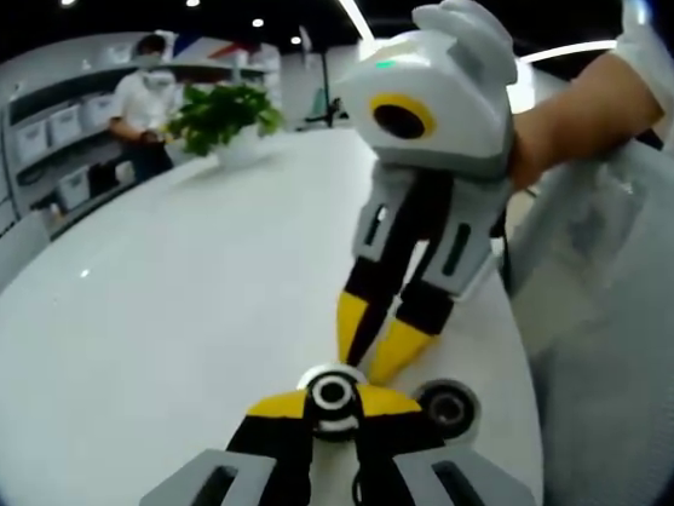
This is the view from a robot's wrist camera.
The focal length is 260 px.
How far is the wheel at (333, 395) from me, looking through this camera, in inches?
4.6 inches
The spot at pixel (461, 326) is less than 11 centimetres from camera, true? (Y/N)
N
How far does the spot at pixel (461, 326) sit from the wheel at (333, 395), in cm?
11.3 centimetres
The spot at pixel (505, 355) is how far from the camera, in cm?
14.5 centimetres
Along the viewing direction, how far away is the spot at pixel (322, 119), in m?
1.821 metres
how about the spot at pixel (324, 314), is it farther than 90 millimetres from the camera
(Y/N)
Y
